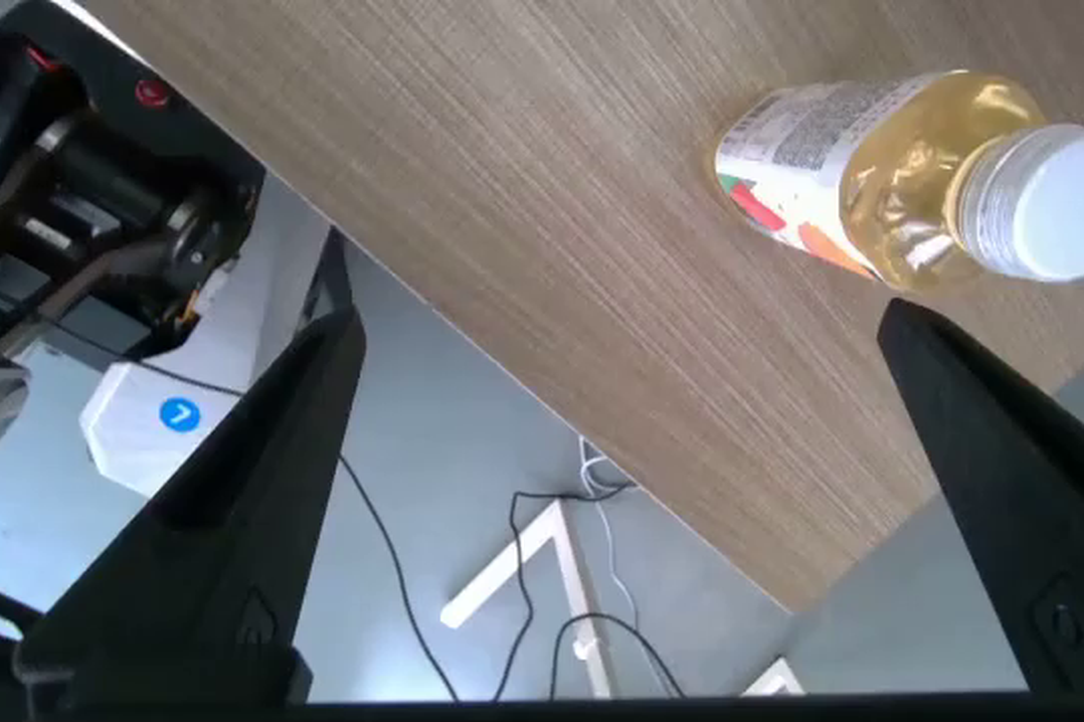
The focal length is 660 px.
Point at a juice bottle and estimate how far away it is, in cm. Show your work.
Position in the image: (891, 171)
Opposite edges: (925, 74), (937, 285)
Span in pixels = sqrt((937 - 925)^2 + (285 - 74)^2) = 211 px
Physical span ≈ 6.6 cm
Depth = focal length * physical span / span in pixels = 660 * 6.6 / 211 = 20.6 cm
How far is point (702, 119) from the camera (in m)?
0.319
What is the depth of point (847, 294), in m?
0.368
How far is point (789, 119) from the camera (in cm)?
26.5
